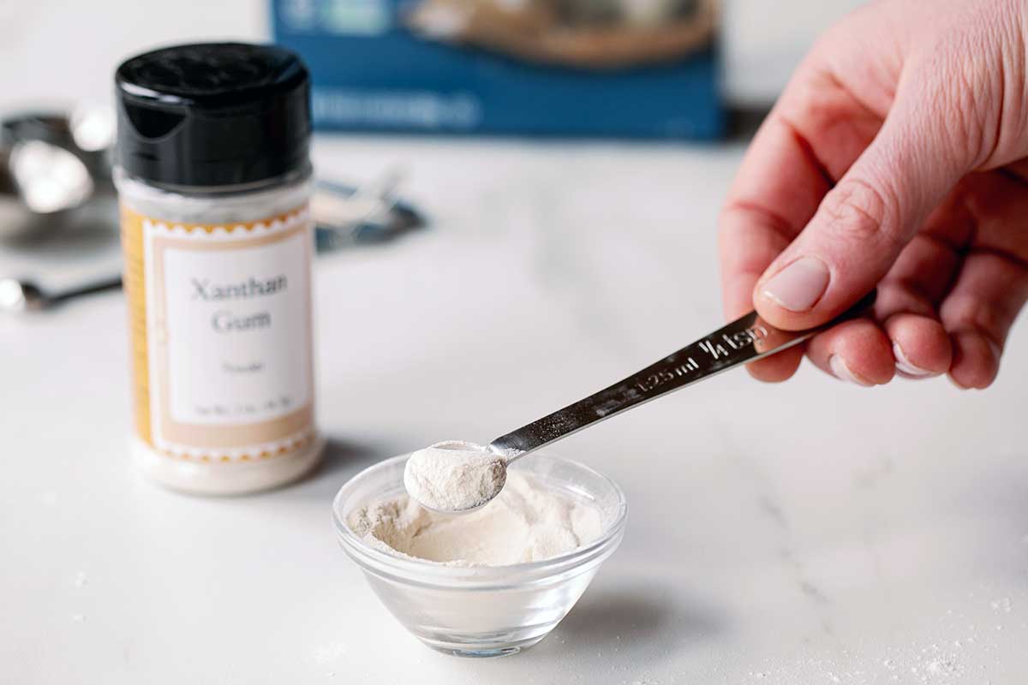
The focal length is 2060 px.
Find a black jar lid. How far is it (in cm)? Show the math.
Position in the image: (212, 115)
Edges: (118, 119), (309, 109)
Size in the image = √((309 - 118)² + (119 - 109)²) = 191 px
Actual size ≈ 4.3 cm
Distance from the camera = focal length · actual size / size in the image = 2060 · 4.3 / 191 = 46.4 cm
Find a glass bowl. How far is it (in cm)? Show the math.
Position in the image: (482, 590)
Edges: (365, 575), (612, 552)
Size in the image = √((612 - 365)² + (575 - 552)²) = 248 px
Actual size ≈ 5.1 cm
Distance from the camera = focal length · actual size / size in the image = 2060 · 5.1 / 248 = 42.4 cm
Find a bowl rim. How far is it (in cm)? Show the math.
Position in the image: (476, 573)
Edges: (338, 539), (620, 539)
Size in the image = 620 - 338 = 282 px
Actual size ≈ 5.7 cm
Distance from the camera = focal length · actual size / size in the image = 2060 · 5.7 / 282 = 41.6 cm
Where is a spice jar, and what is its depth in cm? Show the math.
Position in the image: (217, 265)
Edges: (211, 43), (230, 493)
Size in the image = √((230 - 211)² + (493 - 43)²) = 450 px
Actual size ≈ 10.4 cm
Distance from the camera = focal length · actual size / size in the image = 2060 · 10.4 / 450 = 47.6 cm
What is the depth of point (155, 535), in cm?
48.3
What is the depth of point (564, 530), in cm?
44.4
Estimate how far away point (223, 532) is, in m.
0.484
